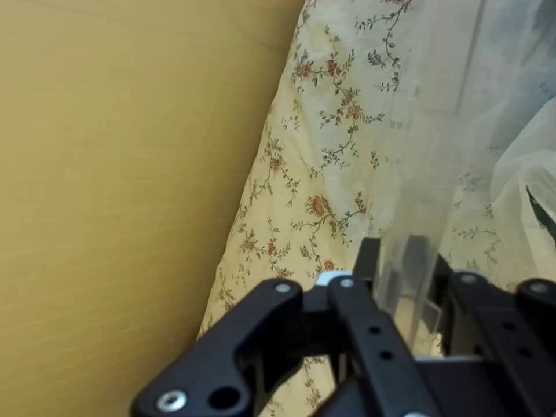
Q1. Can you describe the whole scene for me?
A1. Black gripper parts with visible screws fill the bottom of the view, with a clear strip rising from them. Behind them is a cream fabric printed with reddish flowers and thin branches, next to a plain yellowish surface on the left. On the right there is some whitish, see-through material.

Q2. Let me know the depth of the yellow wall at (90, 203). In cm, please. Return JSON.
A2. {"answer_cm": 92}

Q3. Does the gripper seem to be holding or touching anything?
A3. A clear, see-through strip sits between the black gripper parts, but it's hard to tell whether it is being held or is part of the gripper.

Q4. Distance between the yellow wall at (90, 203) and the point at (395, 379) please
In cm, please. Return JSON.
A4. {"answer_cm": 94}

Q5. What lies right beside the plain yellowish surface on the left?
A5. A pale fabric with a floral print lies right beside it.

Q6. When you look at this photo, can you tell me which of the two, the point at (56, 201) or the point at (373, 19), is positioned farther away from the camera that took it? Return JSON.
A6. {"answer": "point at (56, 201)"}

